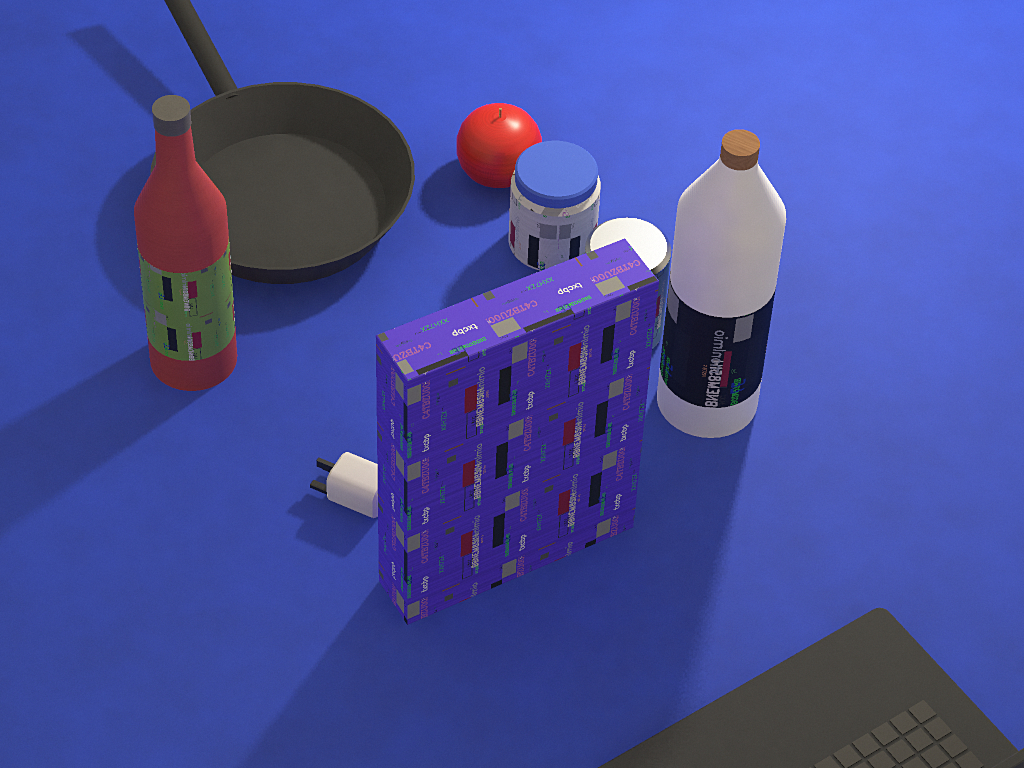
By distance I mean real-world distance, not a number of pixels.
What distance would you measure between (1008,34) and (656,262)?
572mm

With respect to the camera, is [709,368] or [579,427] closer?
[579,427]

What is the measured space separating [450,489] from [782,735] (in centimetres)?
32.5

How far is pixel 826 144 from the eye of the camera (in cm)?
256.0

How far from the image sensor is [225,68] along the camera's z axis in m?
2.536

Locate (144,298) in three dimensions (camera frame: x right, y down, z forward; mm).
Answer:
(-310, -72, 2282)

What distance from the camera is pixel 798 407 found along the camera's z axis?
234.7cm

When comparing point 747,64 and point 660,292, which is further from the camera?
point 747,64

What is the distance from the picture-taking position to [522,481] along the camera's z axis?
2.122 meters

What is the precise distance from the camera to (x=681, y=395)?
7.524 feet

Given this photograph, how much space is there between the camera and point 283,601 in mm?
2197

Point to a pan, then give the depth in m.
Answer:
(295,168), 2.513 m

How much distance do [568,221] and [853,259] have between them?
0.275 meters

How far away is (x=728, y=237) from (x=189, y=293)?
0.453m

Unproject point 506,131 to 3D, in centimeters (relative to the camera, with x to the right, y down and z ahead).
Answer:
(-0.5, -23.0, 245.7)

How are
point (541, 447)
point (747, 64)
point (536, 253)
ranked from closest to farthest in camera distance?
1. point (541, 447)
2. point (536, 253)
3. point (747, 64)

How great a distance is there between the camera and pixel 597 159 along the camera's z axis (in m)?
2.538

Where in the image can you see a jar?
(552,203)

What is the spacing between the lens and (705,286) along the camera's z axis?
218.2 centimetres
